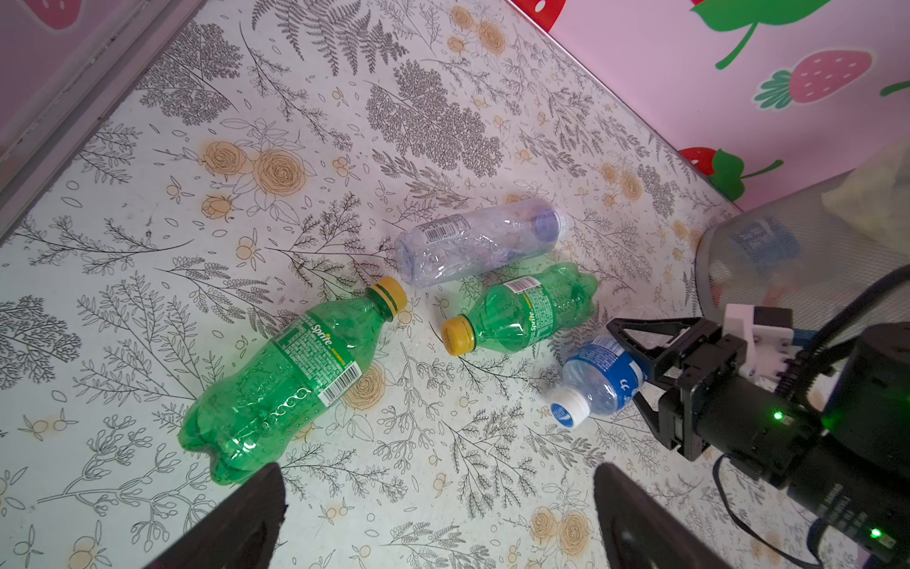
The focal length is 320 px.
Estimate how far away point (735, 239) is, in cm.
43.6
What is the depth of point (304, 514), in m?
0.242
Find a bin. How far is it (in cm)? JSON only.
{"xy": [787, 256], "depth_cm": 38.5}
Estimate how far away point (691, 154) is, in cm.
53.6
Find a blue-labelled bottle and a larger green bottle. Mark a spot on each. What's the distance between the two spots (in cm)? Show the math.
Blue-labelled bottle: pixel (598, 376), depth ≈ 29.3 cm
Larger green bottle: pixel (290, 379), depth ≈ 20.0 cm
Offset across the image ≈ 24.0 cm
Depth offset = 29.3 - 20.0 = 9.3 cm
Total distance = √(offset across the image² + depth offset²) = √(24.0² + 9.3²) = 25.7 cm
